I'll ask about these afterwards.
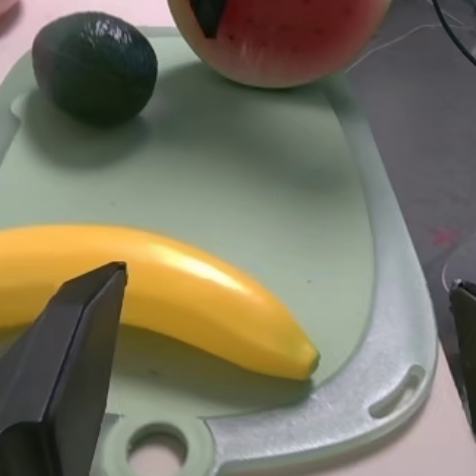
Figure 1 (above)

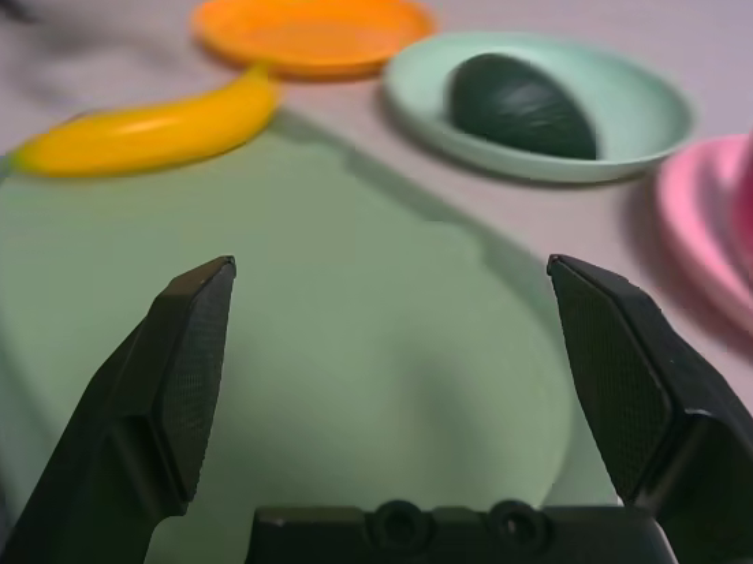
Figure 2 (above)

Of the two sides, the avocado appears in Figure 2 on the right.
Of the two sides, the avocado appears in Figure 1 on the left.
